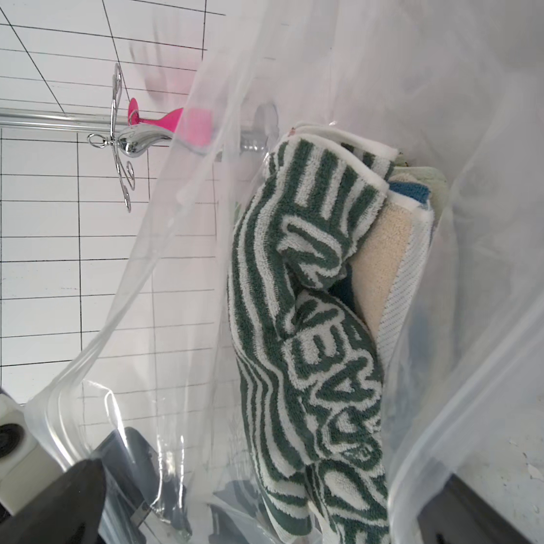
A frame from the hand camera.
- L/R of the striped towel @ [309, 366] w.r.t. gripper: Right.
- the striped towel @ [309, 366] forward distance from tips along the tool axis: 10.7 centimetres.
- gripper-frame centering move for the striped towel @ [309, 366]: 3.0 centimetres to the right, 4.8 centimetres down.
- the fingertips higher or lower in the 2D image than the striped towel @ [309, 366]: Lower.
